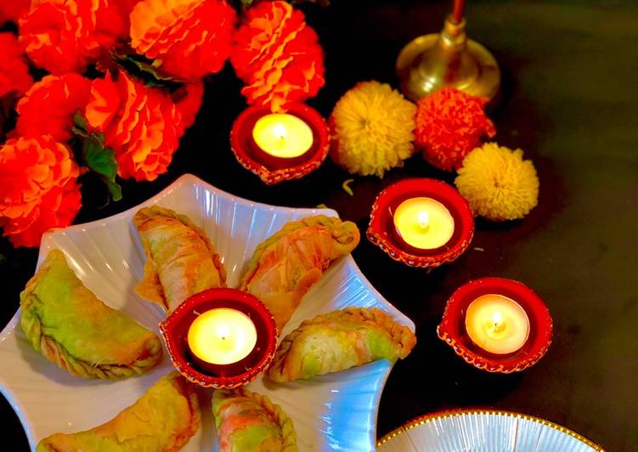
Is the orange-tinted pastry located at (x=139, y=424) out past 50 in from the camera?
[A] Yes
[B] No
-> B
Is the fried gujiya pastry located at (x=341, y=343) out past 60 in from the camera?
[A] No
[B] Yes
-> A
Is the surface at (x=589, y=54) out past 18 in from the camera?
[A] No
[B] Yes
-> B
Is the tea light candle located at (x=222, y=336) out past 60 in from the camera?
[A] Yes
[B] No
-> B
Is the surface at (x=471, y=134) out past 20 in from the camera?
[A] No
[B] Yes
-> B
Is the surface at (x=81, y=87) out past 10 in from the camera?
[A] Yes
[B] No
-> A
